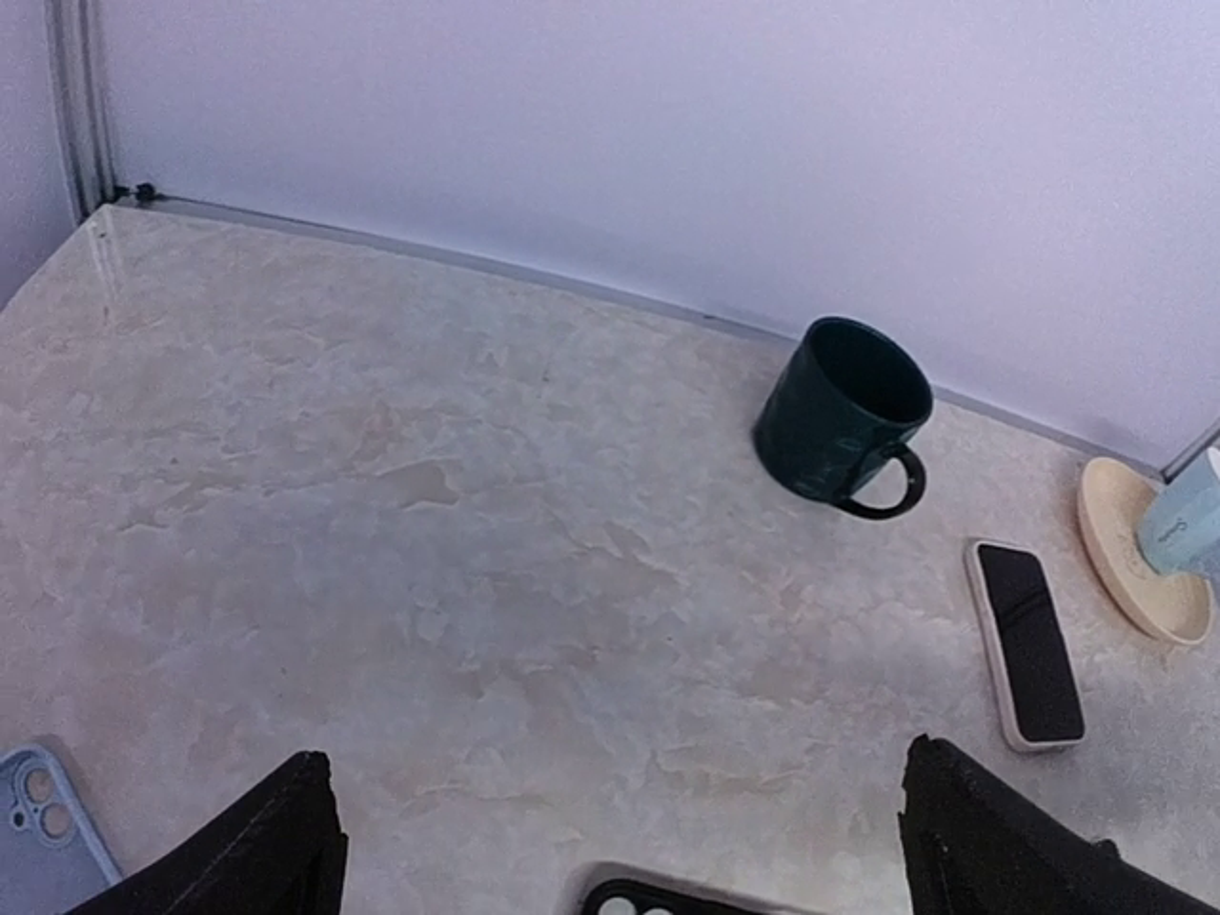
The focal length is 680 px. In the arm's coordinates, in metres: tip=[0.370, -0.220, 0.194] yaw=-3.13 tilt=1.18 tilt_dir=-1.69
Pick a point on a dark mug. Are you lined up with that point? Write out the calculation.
Dark mug: at (845, 361)
Going straight down, the gripper lands at: (481, 878)
Error right in the image ≈ 0.193 m
Error up in the image ≈ 0.289 m
Image right, in the arm's axes = (cos(yaw), sin(yaw)) = (cos(-3.13), sin(-3.13)) = (-1.000, -0.012)
Image up, in the arm's axes = (-sin(yaw), cos(yaw)) = (0.012, -1.000)
Move = error right · image right + error up · image up = 0.193 · (-1.000, -0.012) + 0.289 · (0.012, -1.000) = (-0.190, -0.291) m
Target = tip + move = (0.370, -0.220) + (-0.190, -0.291) = (0.180, -0.511) m
Distance to move = √((-0.190)² + (-0.291)²) = 0.348 m
Lined up (within 0.02 m)? 0.348 ≥ 0.02, so no
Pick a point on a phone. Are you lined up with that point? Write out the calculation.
Phone: at (1022, 639)
Going straight down, the gripper lands at: (481, 878)
Error right in the image ≈ 0.329 m
Error up in the image ≈ 0.125 m
Image right, in the arm's axes = (cos(yaw), sin(yaw)) = (cos(-3.13), sin(-3.13)) = (-1.000, -0.012)
Image up, in the arm's axes = (-sin(yaw), cos(yaw)) = (0.012, -1.000)
Move = error right · image right + error up · image up = 0.329 · (-1.000, -0.012) + 0.125 · (0.012, -1.000) = (-0.328, -0.129) m
Target = tip + move = (0.370, -0.220) + (-0.328, -0.129) = (0.042, -0.349) m
Distance to move = √((-0.328)² + (-0.129)²) = 0.352 m
Lined up (within 0.02 m)? 0.352 ≥ 0.02, so no
